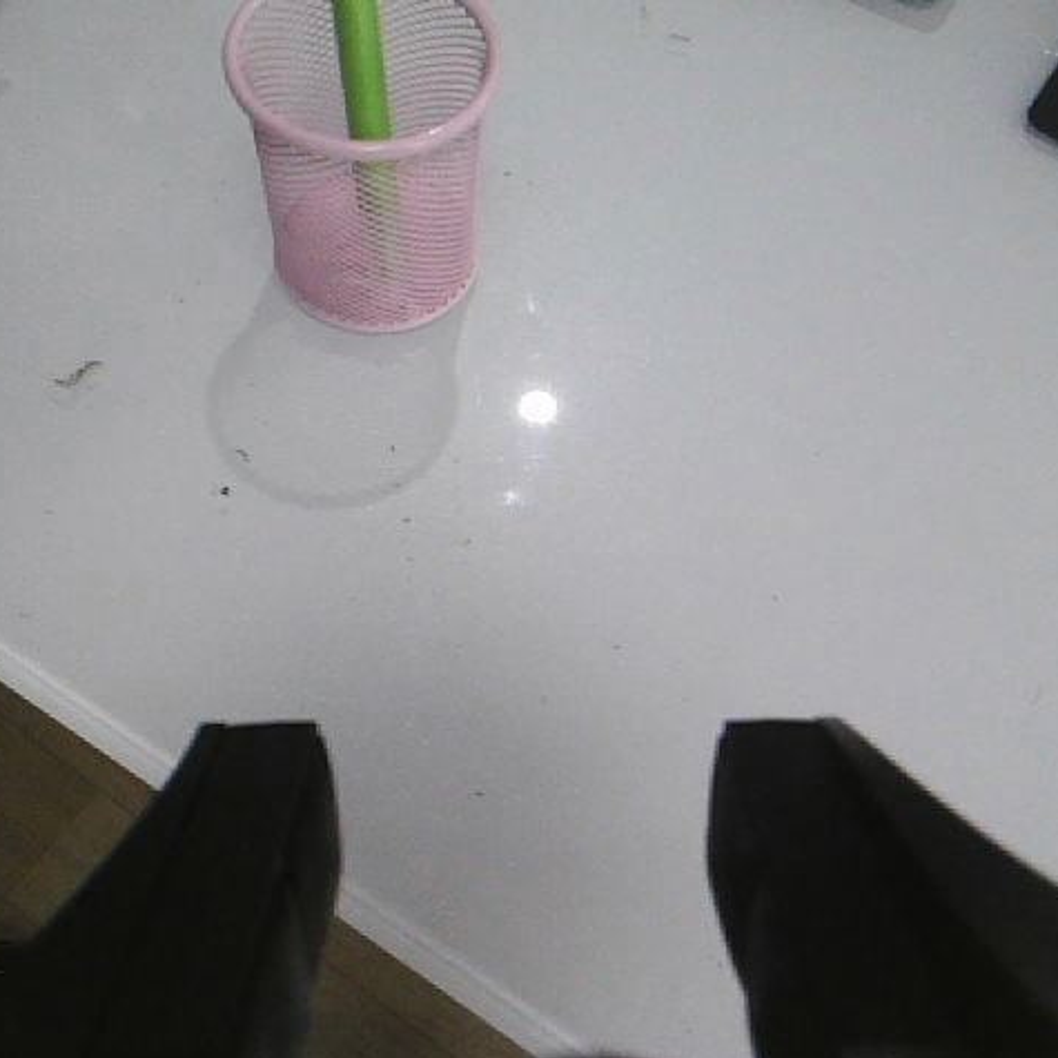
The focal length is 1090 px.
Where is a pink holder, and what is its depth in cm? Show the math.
Pixel: (373, 217)
Opposite edges: (261, 165), (477, 165)
Size in the image = 477 - 261 = 216 px
True size ≈ 7.2 cm
Distance from the camera = focal length × true size / size in the image = 1090 × 7.2 / 216 = 36.3 cm
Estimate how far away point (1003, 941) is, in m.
0.073
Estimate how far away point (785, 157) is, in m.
0.483
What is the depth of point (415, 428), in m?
0.407
